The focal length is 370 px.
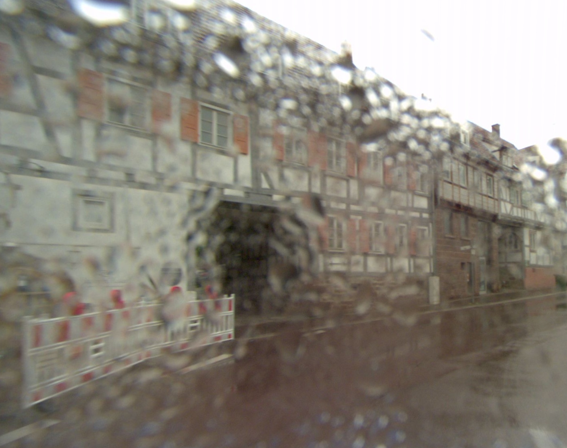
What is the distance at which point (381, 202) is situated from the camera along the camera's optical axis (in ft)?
46.4

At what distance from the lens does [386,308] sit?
13.2m

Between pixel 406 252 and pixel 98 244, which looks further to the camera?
pixel 406 252

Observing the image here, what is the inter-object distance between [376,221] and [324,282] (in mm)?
3320

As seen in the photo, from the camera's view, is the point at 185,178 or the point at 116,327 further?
the point at 185,178

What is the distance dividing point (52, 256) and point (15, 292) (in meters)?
0.92

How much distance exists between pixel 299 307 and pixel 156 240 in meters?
4.92

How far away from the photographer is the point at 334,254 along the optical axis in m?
12.7

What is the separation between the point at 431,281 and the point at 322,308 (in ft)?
18.3

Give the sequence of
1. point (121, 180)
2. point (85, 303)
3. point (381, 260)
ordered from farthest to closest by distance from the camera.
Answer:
1. point (381, 260)
2. point (121, 180)
3. point (85, 303)

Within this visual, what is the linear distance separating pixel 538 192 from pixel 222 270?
21.0 metres

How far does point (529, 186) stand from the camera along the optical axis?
21.5 meters

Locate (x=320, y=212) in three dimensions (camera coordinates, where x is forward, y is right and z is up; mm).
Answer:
(12685, 1379, 384)

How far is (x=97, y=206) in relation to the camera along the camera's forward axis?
9.83m

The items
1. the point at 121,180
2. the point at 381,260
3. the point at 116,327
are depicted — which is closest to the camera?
the point at 116,327

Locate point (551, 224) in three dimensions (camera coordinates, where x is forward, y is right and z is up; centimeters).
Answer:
(2286, 1926, 16)

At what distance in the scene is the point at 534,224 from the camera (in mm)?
22008

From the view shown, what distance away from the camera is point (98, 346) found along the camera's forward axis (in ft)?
18.8

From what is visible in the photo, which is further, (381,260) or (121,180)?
(381,260)

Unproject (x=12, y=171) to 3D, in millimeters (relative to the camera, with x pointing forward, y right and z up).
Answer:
(8786, -4980, 925)

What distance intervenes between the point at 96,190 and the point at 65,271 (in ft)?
6.31

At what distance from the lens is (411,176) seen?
14926 mm

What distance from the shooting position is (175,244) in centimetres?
1037
